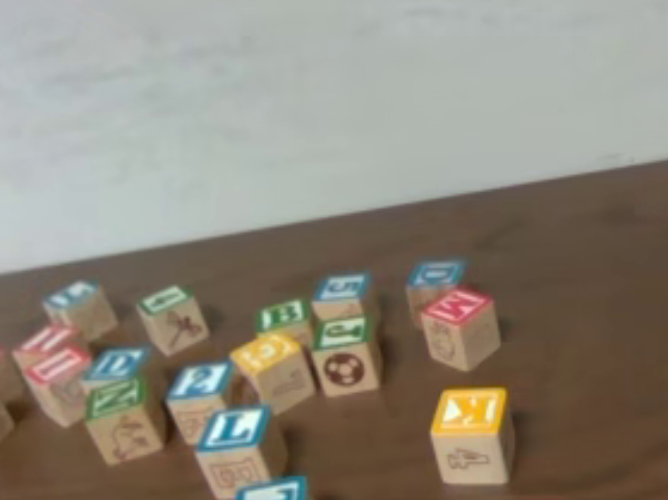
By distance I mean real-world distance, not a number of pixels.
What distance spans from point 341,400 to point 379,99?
0.27m

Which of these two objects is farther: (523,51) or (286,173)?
(286,173)

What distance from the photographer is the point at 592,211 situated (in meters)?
0.54

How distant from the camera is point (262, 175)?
636 mm

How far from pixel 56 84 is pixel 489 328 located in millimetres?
393

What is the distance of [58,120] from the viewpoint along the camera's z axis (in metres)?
0.64

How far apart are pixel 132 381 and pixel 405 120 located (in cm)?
28.9

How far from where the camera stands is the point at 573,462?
0.33 m

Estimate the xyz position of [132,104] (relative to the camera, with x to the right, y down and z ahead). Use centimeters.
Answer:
(-14.5, -10.7, 62.5)

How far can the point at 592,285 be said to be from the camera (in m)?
0.45

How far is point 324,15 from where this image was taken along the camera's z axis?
57.7 centimetres

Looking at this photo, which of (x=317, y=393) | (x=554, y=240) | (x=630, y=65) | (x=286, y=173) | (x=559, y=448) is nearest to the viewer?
(x=559, y=448)

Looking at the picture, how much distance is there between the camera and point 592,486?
310 mm

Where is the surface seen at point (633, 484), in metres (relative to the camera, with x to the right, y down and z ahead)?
(0.125, 0.099, 0.305)

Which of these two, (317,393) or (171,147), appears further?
(171,147)

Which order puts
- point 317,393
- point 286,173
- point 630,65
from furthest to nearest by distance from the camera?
point 286,173 → point 630,65 → point 317,393

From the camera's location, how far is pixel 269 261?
59.4 cm

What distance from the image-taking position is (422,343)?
1.457ft

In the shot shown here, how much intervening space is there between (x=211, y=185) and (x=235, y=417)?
0.31 metres

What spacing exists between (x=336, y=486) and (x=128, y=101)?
1.236ft

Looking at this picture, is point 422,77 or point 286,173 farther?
point 286,173

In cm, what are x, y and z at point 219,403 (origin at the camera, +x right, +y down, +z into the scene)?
(-5.5, 7.7, 39.8)

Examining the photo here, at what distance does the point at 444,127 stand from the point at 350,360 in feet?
0.84
